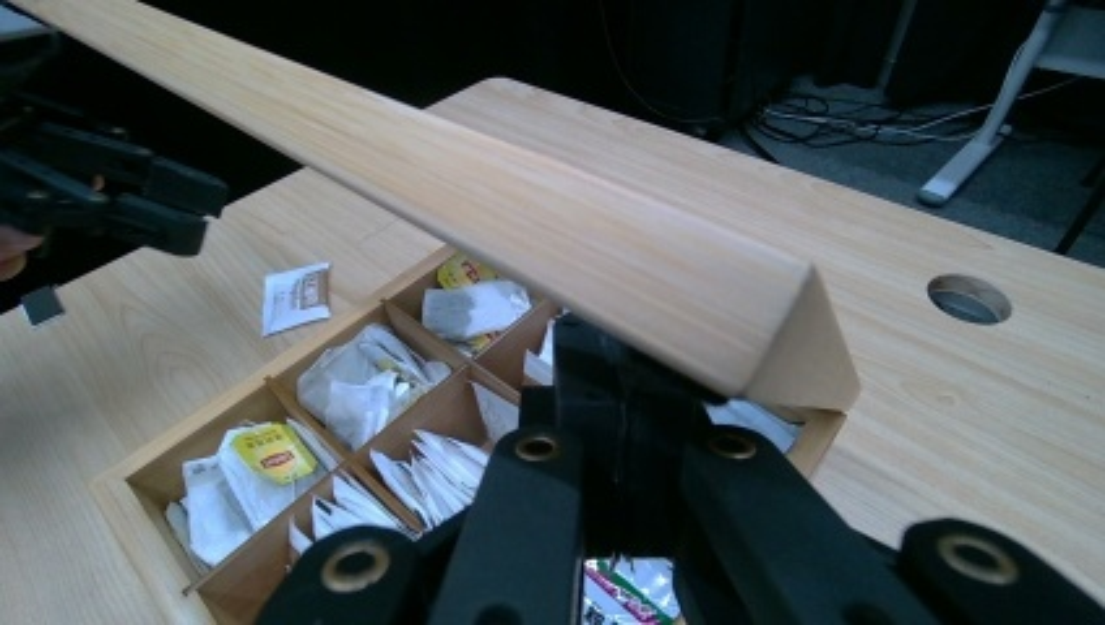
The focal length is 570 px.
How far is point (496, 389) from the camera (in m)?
0.260
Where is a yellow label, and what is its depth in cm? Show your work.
Pixel: (274, 454)
Opposite edges: (253, 470), (295, 438)
Apparent span = √((295 - 253)² + (470 - 438)²) = 53 px
Real span ≈ 2.3 cm
Depth = focal length · real span / apparent span = 570 · 2.3 / 53 = 24.7 cm
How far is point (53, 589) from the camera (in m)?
0.282
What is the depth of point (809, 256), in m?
0.422
